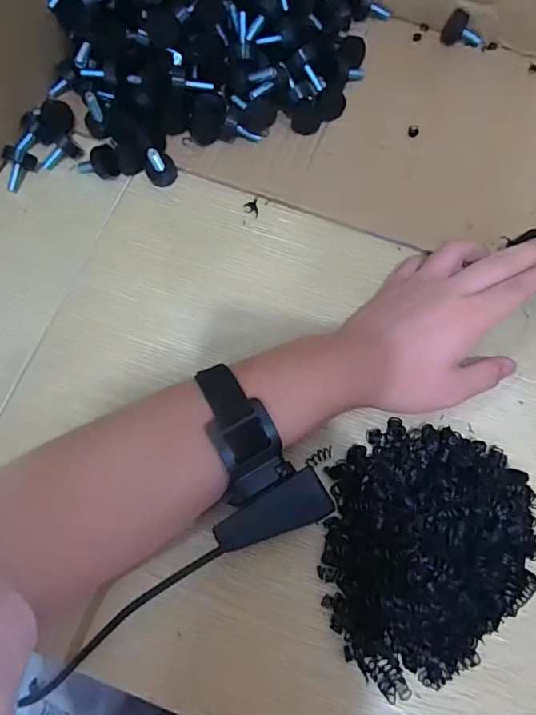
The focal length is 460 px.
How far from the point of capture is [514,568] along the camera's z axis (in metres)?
0.28

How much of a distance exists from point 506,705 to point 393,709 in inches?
2.73

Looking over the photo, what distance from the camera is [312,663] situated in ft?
0.91

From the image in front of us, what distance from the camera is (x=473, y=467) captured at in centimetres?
30.0

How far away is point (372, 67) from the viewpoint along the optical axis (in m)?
0.41

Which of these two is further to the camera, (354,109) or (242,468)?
(354,109)

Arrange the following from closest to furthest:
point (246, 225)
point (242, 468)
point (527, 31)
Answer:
point (242, 468) < point (246, 225) < point (527, 31)

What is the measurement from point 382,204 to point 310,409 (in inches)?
8.00

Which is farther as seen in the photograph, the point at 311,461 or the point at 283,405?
the point at 311,461

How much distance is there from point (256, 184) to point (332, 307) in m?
0.13

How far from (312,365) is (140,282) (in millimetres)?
157

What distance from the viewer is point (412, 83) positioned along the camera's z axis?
404mm

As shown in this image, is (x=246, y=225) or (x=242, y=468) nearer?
(x=242, y=468)

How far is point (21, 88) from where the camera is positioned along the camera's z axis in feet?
1.22

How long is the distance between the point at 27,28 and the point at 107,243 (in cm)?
17.8

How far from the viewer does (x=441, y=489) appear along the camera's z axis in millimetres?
283

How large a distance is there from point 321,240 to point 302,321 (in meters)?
0.07

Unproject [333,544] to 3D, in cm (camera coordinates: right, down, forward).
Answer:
(4.2, 12.1, 29.8)

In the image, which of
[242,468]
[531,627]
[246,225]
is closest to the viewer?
[242,468]

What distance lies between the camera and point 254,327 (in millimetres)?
344

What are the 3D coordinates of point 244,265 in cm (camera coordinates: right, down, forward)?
(-1.9, -7.3, 36.1)

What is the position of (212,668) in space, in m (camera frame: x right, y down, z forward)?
(-0.034, 0.190, 0.281)

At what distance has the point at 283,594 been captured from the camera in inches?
11.47
